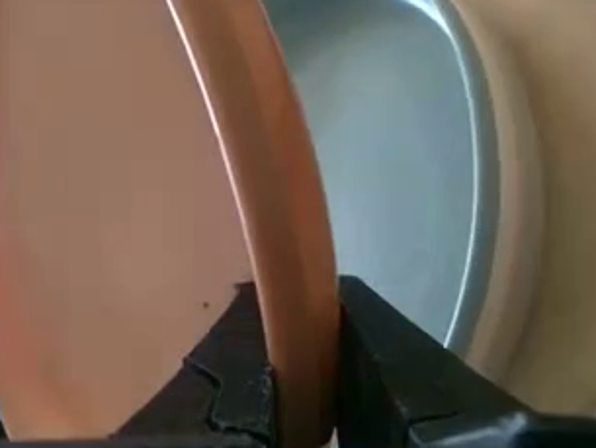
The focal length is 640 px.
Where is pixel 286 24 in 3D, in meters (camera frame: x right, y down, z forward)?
(-0.005, -0.080, 0.251)

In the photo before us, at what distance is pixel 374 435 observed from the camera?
0.255ft

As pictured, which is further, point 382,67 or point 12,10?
point 382,67

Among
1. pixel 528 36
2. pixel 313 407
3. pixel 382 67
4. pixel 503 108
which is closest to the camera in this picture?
pixel 313 407

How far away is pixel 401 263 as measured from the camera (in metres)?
0.20

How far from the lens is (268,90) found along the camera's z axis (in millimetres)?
78

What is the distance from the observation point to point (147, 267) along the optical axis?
162mm

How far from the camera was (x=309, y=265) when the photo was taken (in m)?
0.08

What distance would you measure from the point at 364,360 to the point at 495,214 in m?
0.08

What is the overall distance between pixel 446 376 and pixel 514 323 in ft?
0.34

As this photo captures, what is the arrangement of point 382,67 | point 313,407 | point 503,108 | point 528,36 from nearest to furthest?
1. point 313,407
2. point 503,108
3. point 528,36
4. point 382,67

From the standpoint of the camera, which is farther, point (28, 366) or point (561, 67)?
point (28, 366)

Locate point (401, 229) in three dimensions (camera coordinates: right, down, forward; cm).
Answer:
(3.2, 0.2, 20.5)

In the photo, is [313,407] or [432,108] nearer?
[313,407]

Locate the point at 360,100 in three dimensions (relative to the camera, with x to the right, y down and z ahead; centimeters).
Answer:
(2.2, -4.5, 23.1)

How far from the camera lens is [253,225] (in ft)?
0.26

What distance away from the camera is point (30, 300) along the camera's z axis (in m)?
0.21

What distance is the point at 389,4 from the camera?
0.21 meters

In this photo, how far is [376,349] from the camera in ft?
0.26

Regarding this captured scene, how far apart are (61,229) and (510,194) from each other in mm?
129

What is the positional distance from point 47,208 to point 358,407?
143 mm
